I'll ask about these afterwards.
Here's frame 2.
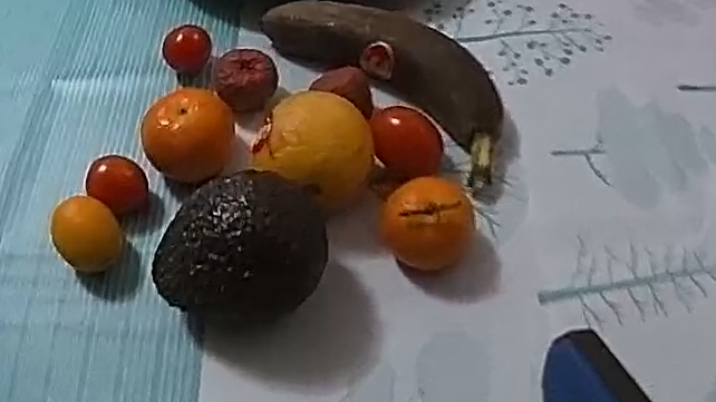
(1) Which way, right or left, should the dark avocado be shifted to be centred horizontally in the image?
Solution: right
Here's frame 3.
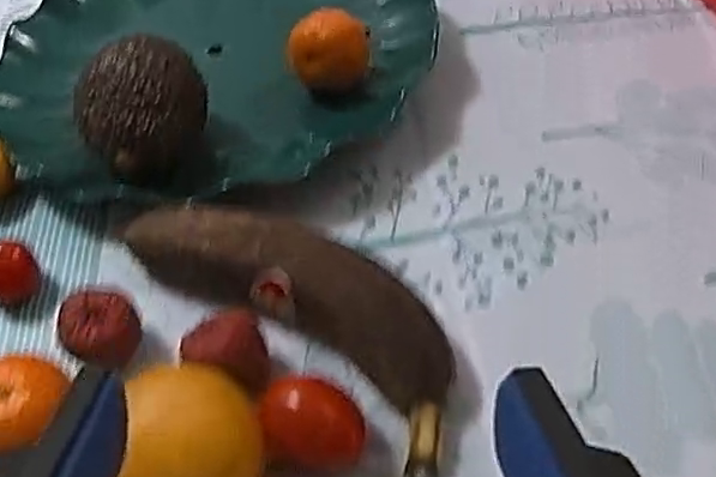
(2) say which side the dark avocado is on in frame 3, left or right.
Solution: left
